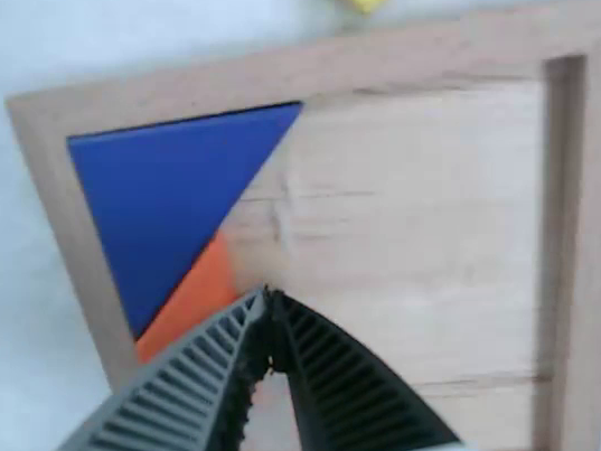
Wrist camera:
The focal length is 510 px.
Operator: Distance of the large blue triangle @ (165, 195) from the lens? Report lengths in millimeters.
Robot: 108 millimeters
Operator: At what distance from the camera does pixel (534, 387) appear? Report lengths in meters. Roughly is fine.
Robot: 0.14 meters
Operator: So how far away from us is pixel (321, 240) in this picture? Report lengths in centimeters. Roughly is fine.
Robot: 12 centimeters
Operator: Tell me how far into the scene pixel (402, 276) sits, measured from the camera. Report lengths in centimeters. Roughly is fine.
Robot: 12 centimeters
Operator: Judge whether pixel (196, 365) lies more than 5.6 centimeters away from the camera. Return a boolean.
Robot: true
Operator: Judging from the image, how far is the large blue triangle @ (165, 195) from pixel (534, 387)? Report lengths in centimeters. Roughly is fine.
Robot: 11 centimeters
